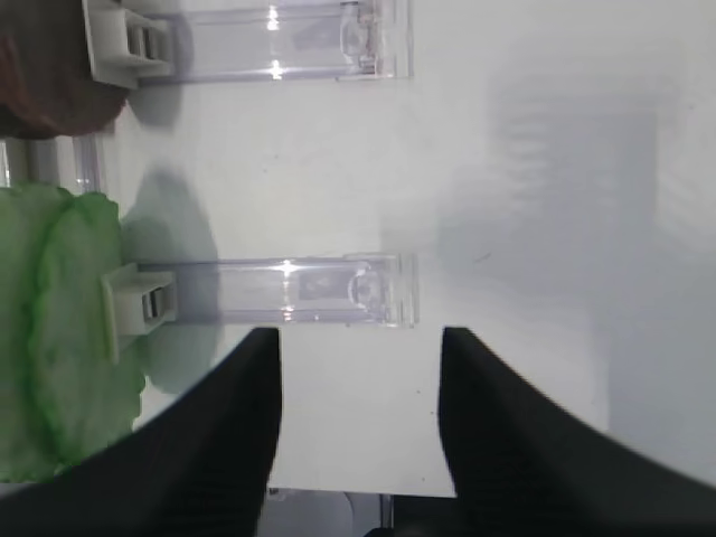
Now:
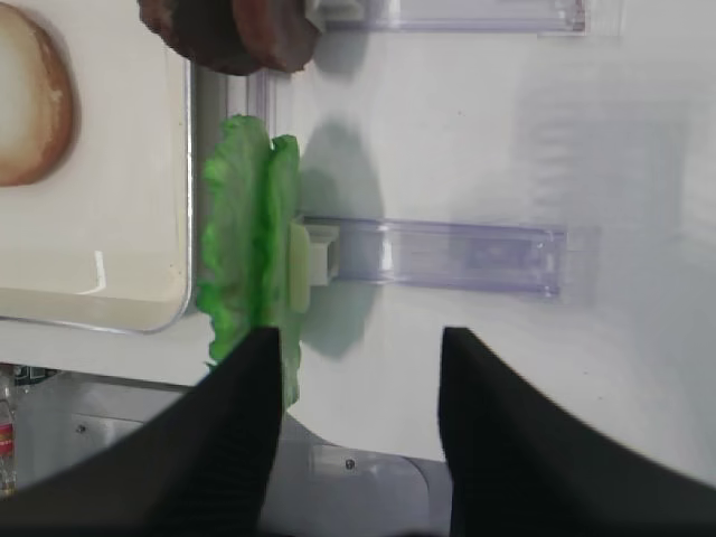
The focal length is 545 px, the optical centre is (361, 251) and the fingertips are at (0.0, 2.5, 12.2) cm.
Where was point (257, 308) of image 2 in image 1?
[27, 374]
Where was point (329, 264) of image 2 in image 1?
[155, 311]
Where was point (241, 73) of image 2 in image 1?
[43, 136]
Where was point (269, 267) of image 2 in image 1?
[35, 331]
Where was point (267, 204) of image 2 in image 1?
[40, 266]
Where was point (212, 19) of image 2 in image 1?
out of view
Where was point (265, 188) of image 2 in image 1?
[42, 250]
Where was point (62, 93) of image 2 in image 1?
out of view
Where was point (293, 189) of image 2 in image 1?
[104, 243]
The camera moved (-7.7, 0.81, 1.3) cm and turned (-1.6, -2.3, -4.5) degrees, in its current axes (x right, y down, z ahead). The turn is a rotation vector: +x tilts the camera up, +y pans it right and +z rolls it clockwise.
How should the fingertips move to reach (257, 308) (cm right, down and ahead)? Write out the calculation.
In image 1: (27, 374)
Lens distortion: small
With the camera's turn undone = (27, 374) rotated by (1.6, 2.3, 4.5) degrees = (50, 331)
Disparity in x = 50 - 257 = -207 px
Pixels from centre = 50 - 361 = -311 px
Depth = (focal length × move right - pixels from centre × move ahead) / disparity = (545 × (-7.7) - (-311) × 1.3) / (-207) = (-4196.5 - (-404.3)) / (-207) = -3792.2 / (-207) = 18.3 cm
Right of the camera = (x - centre x) × depth / focal length = (257 - 361) × 18.3 / 545 = -3.5 cm
Down from the camera = (y - centre y) × depth / focal length = (308 - 251) × 18.3 / 545 = 1.9 cm
From the fingertips = (right, down, depth) - fingertips = (-3.5, 1.9, 18.3) - (0.0, 2.5, 12.2) = (-3.5, -0.6, 6.1) cm
Between the fingers? no
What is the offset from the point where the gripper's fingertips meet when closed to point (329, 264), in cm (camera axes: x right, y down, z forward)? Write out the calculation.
In image 1: (155, 311)
Lens distortion: small
With the camera's turn undone = (155, 311) rotated by (1.6, 2.3, 4.5) degrees = (177, 280)
Disparity in x = 177 - 329 = -152 px
Pixels from centre = 177 - 361 = -184 px
Depth = (focal length × move right - pixels from centre × move ahead) / disparity = (545 × (-7.7) - (-184) × 1.3) / (-152) = (-4196.5 - (-239.2)) / (-152) = -3957.3 / (-152) = 26.0 cm
Right of the camera = (x - centre x) × depth / focal length = (329 - 361) × 26.0 / 545 = -1.5 cm
Down from the camera = (y - centre y) × depth / focal length = (264 - 251) × 26.0 / 545 = 0.6 cm
From the fingertips = (right, down, depth) - fingertips = (-1.5, 0.6, 26.0) - (0.0, 2.5, 12.2) = (-1.5, -1.9, 13.8) cm
Between the fingers? no
